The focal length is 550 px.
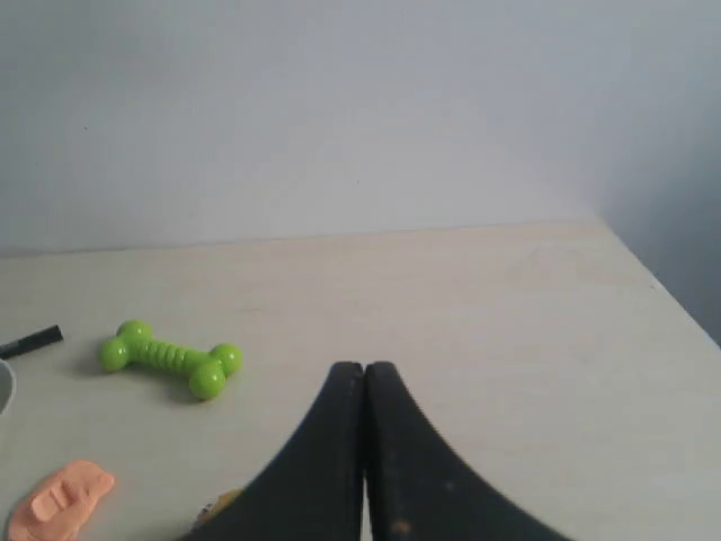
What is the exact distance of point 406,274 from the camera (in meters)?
0.659

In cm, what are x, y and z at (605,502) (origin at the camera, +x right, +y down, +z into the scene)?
(18.7, 19.2, 42.4)

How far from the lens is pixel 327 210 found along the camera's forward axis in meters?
0.705

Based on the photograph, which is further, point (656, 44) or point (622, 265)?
point (622, 265)

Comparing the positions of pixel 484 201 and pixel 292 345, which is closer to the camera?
pixel 292 345

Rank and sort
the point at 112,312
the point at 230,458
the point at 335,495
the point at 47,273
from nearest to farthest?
the point at 335,495, the point at 230,458, the point at 112,312, the point at 47,273

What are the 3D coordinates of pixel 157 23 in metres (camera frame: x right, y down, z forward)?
(-0.198, -0.222, 0.551)

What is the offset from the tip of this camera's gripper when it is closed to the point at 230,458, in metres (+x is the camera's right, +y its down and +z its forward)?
(-0.106, 0.136, 0.333)

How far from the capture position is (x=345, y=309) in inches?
23.93

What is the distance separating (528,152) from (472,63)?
0.141m

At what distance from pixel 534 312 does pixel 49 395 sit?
0.484 m

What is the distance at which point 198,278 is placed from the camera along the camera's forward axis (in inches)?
25.82

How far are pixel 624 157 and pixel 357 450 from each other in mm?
710

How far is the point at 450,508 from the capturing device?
2.62 inches

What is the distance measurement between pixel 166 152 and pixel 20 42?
0.169 m

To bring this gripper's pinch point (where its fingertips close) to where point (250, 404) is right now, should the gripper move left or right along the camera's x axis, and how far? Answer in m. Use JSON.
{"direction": "left", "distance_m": 0.099}

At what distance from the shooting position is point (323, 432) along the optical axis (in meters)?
0.086

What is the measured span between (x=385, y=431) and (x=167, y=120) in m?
0.592

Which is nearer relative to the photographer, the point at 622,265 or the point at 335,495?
the point at 335,495

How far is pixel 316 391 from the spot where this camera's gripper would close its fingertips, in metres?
0.406

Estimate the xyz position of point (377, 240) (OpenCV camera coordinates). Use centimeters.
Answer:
(2.5, -1.0, 72.1)

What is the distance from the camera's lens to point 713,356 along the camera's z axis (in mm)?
551

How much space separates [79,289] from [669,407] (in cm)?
62.0

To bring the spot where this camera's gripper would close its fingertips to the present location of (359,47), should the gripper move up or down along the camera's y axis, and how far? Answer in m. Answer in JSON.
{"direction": "up", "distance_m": 0.244}

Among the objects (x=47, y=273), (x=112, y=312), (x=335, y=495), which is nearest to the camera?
(x=335, y=495)

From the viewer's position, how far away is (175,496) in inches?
16.77

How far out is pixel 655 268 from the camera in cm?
82.4
